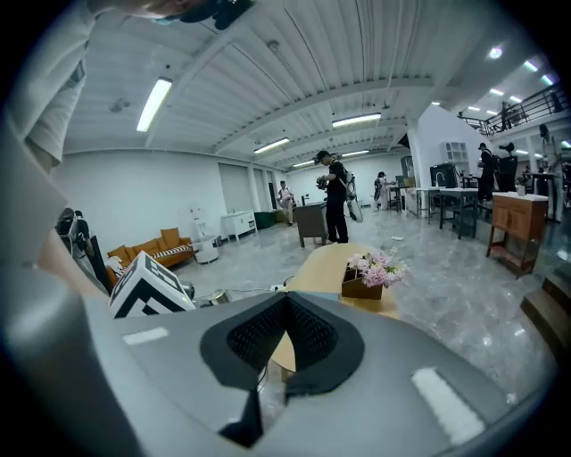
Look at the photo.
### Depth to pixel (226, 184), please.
13.4 feet or so.

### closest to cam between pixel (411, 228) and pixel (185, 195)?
The nearer one is pixel (411, 228).

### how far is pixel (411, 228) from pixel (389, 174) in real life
Close to 11.9 feet.

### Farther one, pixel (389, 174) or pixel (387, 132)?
Pixel (389, 174) is the more distant one.

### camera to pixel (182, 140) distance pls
It's roughly 8.0 feet from the lens.

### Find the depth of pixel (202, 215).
10.2 feet, roughly.

